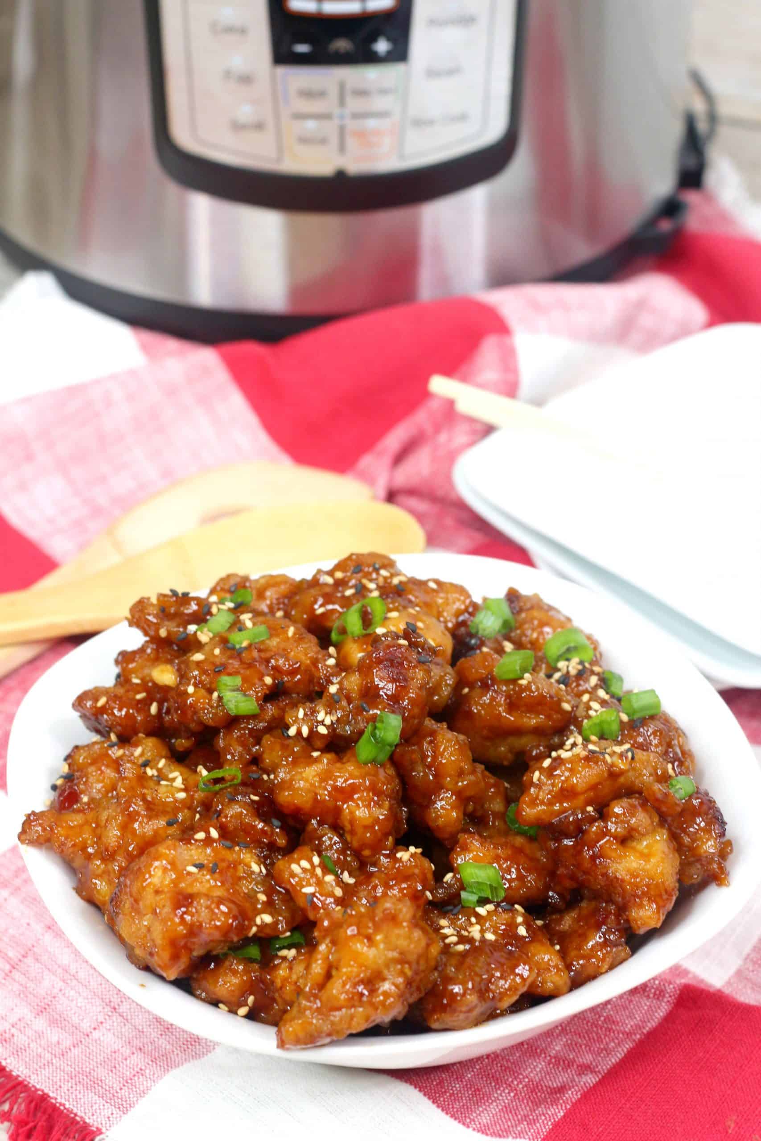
Tell me how far into the scene the glazed chicken piece at (194, 904) sits, measured from the camera. [centimetres] Answer: I'd estimate 47.8 centimeters.
Give the range difference of the surface at (473, 633) relative to the surface at (233, 921). [centimetres] Answer: Looks like 11.6 centimeters.
Distance between the surface at (192, 691) and the glazed chicken piece at (194, 904) please
[centimetres] Answer: Estimated: 8.4 centimeters.
Checking: how far is the surface at (233, 921) from the surface at (705, 727) (centimetres)? Answer: Roughly 17.0 centimeters.
What depth would a depth sensor at the camera report for the surface at (192, 691) (centimetres)? Answer: Its depth is about 54.3 centimeters.
Need depth of the surface at (705, 727) from the camera. [centimetres] Answer: Estimated at 56.2 centimeters.
